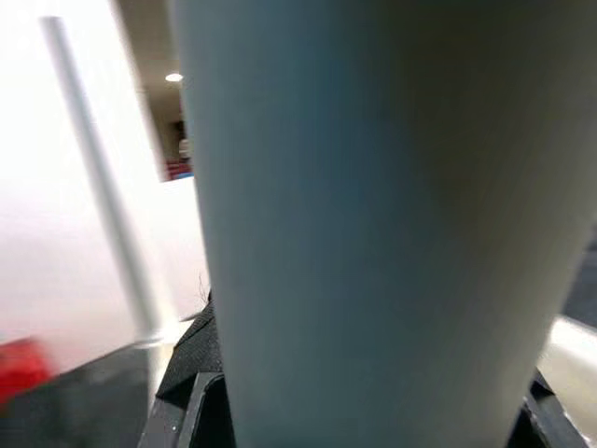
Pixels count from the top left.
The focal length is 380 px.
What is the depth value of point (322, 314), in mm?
48 mm.
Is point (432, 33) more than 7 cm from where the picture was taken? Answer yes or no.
No.
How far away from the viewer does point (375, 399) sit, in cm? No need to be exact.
5 cm.
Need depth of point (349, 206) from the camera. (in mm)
41 mm.
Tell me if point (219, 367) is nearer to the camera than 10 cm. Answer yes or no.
Yes.
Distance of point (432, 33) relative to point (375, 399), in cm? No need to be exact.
5 cm.
